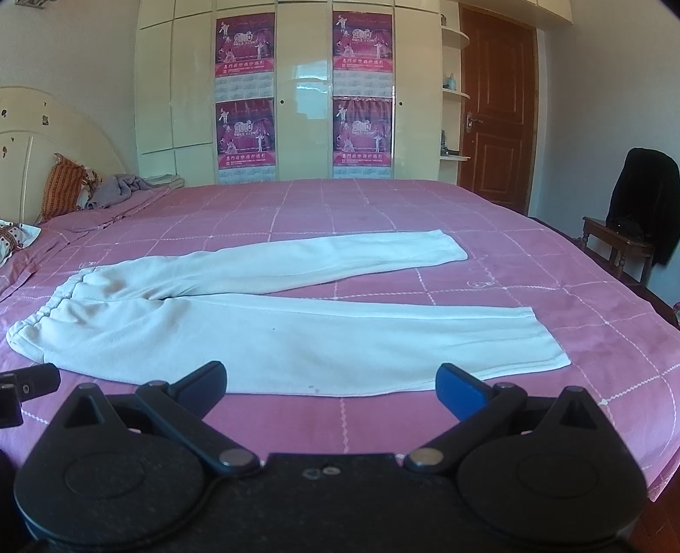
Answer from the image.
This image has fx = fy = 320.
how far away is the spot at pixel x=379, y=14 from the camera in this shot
159 cm.
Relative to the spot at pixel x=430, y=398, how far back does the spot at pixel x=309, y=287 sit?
23 cm.
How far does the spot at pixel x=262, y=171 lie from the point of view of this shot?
200 cm.
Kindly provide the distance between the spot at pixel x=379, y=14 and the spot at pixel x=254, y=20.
81 cm.
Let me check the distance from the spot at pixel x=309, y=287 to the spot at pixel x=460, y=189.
107 cm.
